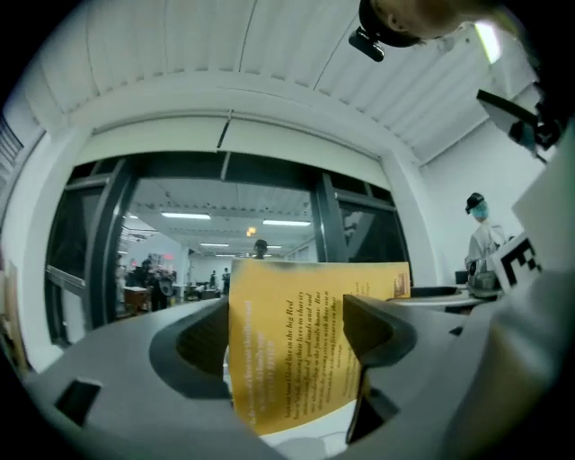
farther one between the surface at x=227, y=203 and the surface at x=340, y=322: surface at x=227, y=203
the surface at x=371, y=169 range from camera (centimeters): 125
spatial distance the surface at x=199, y=140 to the surface at x=227, y=203 (centimeters): 210
viewer distance to the surface at x=298, y=194 (centimeters): 254
